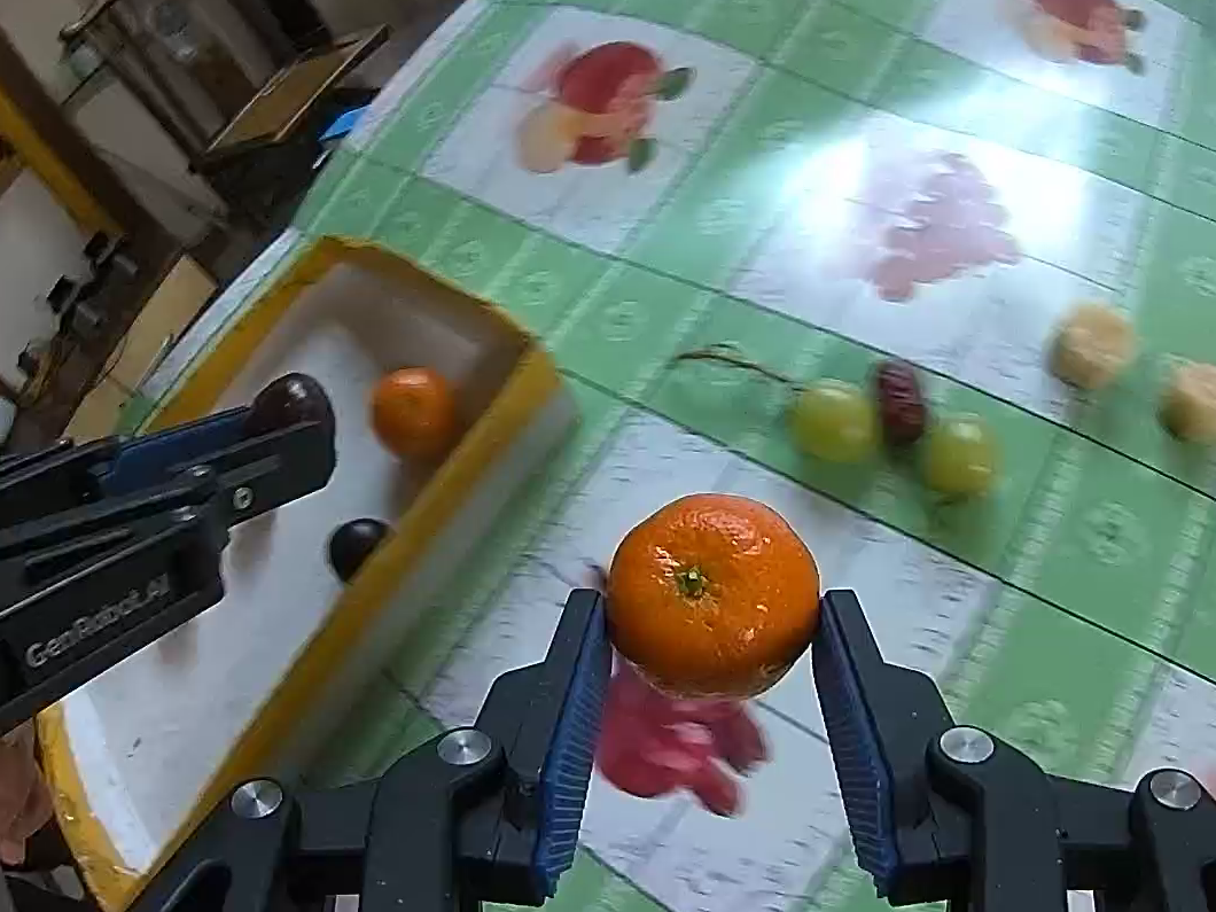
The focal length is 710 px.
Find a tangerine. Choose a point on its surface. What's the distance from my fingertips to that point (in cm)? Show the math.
Where the fingertips would meet: at (704, 626), depth ≈ 12.9 cm
Tangerine: at (715, 589), depth ≈ 10.7 cm
Ahead = object depth − fingertip depth = 10.7 − 12.9 = -2.2 cm
Right of the fingertips ≈ 0.1 cm
Down from the fingertips ≈ -1.2 cm
Straight-line distance = √(ahead² + right² + down²) = √((-2.2)² + 0.1² + (-1.2)²) = 2.5 cm
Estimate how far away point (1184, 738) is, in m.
0.160
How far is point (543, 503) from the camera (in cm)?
25.3
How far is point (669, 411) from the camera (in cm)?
26.0
